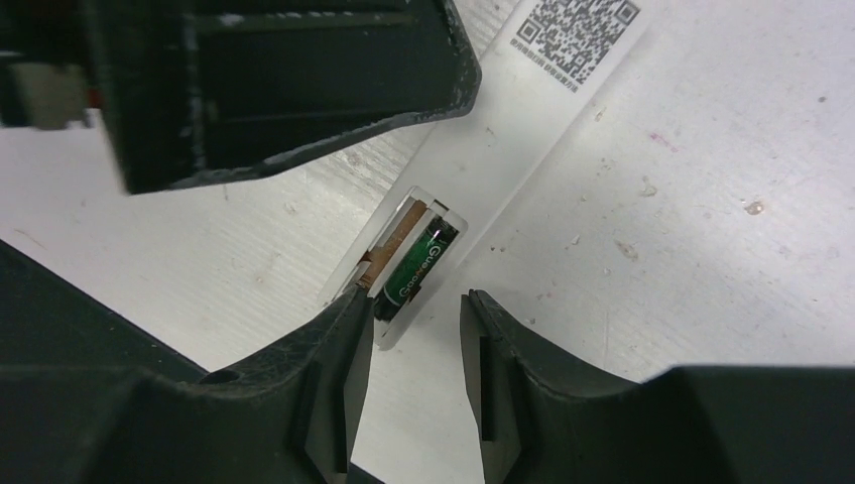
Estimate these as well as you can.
- To line up with the QR sticker, does the gripper go right or left?
(a) left (b) right
- b
- To place the QR sticker at the blackish-green battery, which direction across the image would it travel, left or right?
(a) left (b) right
- a
- Would the gripper's fingertips be past the QR sticker after a 2.5 inches push forward?
(a) Yes (b) No
- a
- To get the QR sticker onto the blackish-green battery, is the required image direction down or up?
(a) up (b) down
- b
